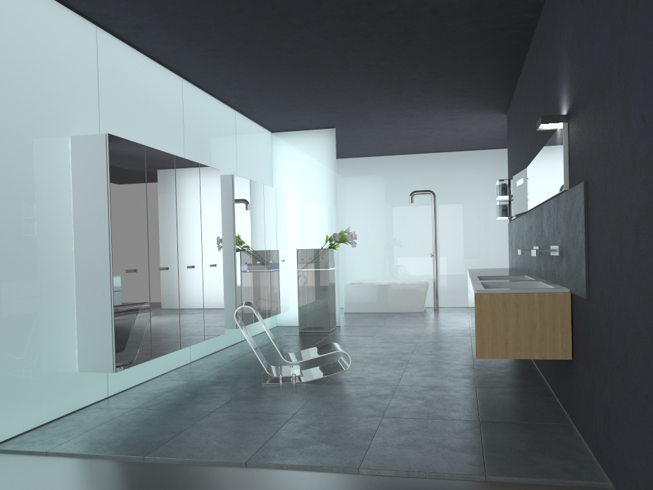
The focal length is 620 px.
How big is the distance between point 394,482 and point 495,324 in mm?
1730

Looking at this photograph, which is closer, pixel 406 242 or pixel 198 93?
pixel 198 93

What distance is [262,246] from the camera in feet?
33.1

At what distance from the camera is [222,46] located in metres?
7.11

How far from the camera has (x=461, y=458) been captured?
4211 millimetres

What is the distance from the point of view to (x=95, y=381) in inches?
239

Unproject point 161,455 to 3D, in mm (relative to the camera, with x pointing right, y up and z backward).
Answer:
(-1180, -1507, -4399)

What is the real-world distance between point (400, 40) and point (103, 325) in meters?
4.44

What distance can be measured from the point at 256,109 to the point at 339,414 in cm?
620

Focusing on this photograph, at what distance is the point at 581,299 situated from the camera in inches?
179

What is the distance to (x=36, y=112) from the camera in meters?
5.37

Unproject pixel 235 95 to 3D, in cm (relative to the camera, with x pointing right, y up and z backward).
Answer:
(-135, 222, -931)

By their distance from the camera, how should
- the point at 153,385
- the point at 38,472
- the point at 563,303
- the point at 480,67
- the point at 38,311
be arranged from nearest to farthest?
the point at 38,472 < the point at 563,303 < the point at 38,311 < the point at 153,385 < the point at 480,67

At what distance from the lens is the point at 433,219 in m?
14.6

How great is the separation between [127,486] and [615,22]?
395cm

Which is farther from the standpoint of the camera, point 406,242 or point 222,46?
point 406,242

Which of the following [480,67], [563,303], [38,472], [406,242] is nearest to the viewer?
[38,472]

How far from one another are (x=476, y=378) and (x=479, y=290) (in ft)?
6.91

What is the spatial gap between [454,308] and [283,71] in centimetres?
866

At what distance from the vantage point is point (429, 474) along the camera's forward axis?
396cm

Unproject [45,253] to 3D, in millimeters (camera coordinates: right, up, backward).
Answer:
(-2457, -77, -5409)

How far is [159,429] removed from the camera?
5.07m

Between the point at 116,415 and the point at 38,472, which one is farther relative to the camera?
the point at 116,415
